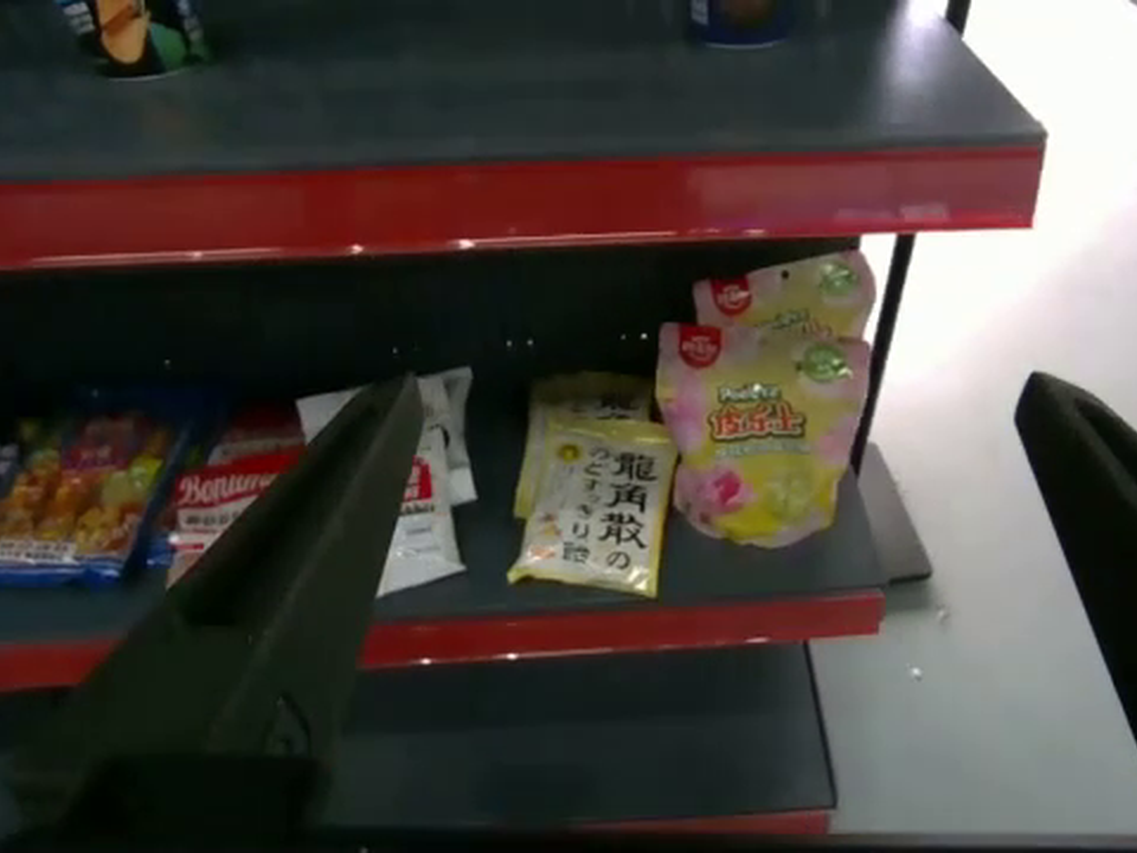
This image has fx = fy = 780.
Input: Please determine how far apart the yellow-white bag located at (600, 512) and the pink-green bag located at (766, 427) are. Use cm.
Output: 18.0 centimeters
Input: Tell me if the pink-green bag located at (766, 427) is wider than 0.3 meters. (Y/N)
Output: N
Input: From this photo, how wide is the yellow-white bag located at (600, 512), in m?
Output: 0.121 meters
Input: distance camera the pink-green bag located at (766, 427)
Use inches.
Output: 26.1 inches
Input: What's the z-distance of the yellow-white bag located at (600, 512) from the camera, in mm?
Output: 732 millimeters
